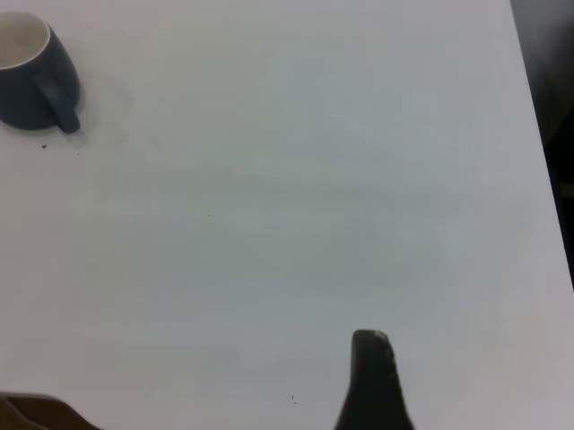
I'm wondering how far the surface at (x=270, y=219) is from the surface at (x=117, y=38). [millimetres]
296

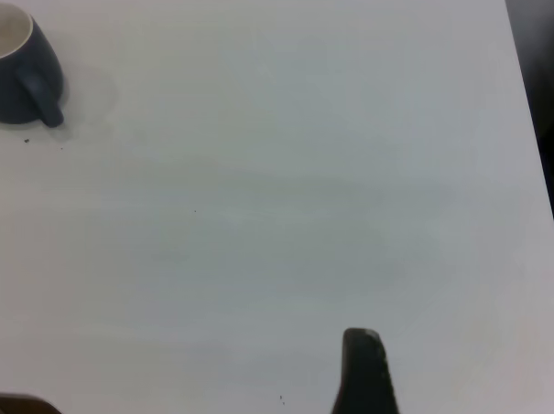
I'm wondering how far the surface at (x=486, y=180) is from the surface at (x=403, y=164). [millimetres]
81

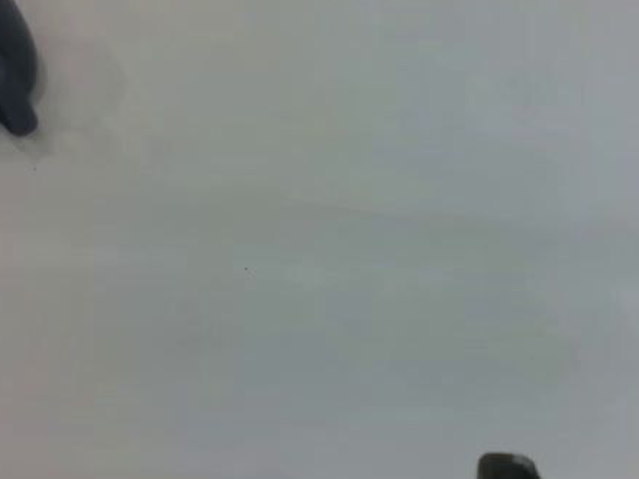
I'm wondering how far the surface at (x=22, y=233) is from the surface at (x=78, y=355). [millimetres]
91

